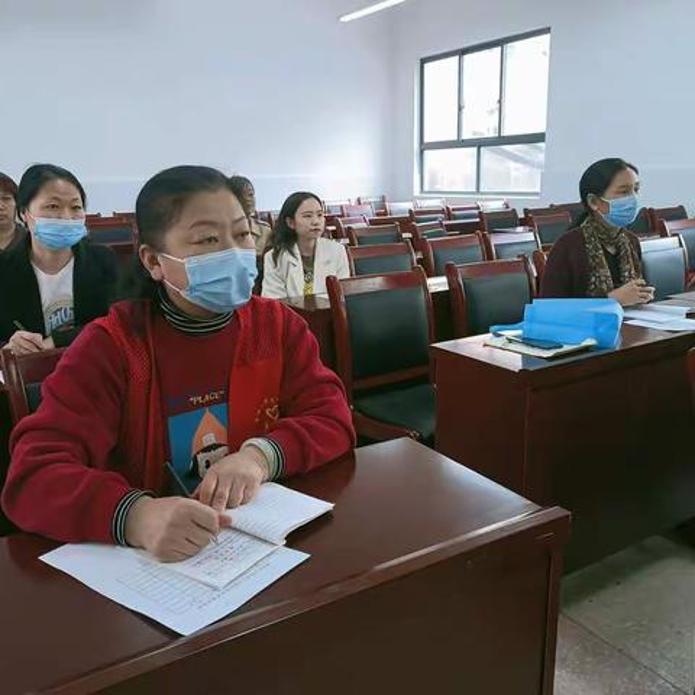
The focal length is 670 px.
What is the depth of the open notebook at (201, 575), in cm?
78.9
